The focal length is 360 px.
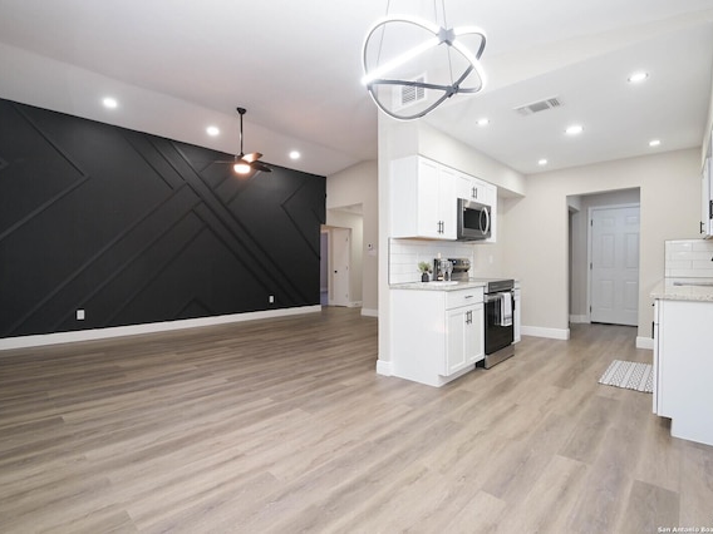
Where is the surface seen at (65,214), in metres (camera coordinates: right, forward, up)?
(-4.25, 5.40, 0.76)

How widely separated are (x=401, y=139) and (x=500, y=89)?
1.07 meters

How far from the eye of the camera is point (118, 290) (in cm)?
585

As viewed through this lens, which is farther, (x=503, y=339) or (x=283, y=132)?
(x=283, y=132)

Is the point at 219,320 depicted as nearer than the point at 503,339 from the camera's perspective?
No

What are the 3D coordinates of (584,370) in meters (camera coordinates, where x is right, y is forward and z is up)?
(2.49, 3.87, -1.13)

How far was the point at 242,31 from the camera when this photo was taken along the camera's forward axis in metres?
3.29

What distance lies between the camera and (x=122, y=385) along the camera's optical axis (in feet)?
11.6

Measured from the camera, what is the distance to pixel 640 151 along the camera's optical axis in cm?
469

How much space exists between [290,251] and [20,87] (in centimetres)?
489

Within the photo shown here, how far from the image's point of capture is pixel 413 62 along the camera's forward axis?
341 centimetres

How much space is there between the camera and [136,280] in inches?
237

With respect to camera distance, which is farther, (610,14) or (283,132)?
(283,132)

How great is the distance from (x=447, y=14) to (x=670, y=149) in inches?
156

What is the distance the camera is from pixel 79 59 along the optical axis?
13.4ft

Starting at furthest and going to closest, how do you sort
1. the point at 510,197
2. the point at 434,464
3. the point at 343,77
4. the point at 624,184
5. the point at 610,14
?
1. the point at 510,197
2. the point at 624,184
3. the point at 343,77
4. the point at 610,14
5. the point at 434,464

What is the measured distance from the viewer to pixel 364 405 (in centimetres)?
299

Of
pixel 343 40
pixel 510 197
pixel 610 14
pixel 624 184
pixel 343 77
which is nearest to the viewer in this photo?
pixel 610 14

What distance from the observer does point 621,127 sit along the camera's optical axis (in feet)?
12.7

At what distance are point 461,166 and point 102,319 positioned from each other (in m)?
5.76

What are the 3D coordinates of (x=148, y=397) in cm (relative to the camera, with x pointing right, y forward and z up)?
(-182, 322, -115)

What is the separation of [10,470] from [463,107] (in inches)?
167

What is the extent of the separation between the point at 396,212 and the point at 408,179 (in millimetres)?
359
